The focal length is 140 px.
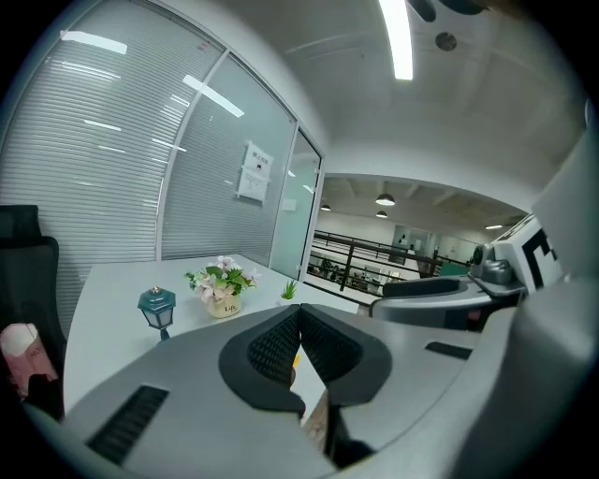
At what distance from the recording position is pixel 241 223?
1169 mm

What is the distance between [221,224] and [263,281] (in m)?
0.583

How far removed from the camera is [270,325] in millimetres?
75

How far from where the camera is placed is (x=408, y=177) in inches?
68.45

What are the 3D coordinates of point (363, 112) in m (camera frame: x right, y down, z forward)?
(1.279, -2.432, 2.061)

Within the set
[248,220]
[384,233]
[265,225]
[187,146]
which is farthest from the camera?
[384,233]

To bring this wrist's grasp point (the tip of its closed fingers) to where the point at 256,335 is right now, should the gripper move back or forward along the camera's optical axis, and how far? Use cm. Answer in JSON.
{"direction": "back", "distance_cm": 4.7}

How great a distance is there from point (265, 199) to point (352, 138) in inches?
84.14

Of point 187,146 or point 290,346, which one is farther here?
point 187,146

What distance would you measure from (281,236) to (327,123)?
219.2 cm

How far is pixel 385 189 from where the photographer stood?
13.202 feet

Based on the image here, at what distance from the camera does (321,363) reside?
0.249 feet

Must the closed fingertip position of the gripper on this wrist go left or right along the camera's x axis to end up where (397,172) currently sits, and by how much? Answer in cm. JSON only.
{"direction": "right", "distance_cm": 154.3}

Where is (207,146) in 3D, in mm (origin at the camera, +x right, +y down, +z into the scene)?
(-612, -619, 762)

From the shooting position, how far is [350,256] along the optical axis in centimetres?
231.3

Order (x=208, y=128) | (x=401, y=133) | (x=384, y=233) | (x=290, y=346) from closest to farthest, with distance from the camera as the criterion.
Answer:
(x=290, y=346)
(x=208, y=128)
(x=401, y=133)
(x=384, y=233)

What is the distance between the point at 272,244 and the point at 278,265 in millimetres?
523

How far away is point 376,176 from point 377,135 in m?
0.826

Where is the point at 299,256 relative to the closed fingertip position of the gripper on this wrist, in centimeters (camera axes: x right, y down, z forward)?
(3.1, 28.8, 236.0)

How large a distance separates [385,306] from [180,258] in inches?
42.86

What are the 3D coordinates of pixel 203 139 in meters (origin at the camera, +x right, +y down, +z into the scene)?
(-0.627, -0.652, 0.725)

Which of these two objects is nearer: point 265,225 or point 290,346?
point 290,346

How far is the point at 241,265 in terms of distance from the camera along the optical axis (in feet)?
3.043

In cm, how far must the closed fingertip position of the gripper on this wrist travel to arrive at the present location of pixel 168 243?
99.4

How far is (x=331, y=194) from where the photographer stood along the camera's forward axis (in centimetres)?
477.5

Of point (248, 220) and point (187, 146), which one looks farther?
point (248, 220)

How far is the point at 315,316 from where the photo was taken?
0.086 meters
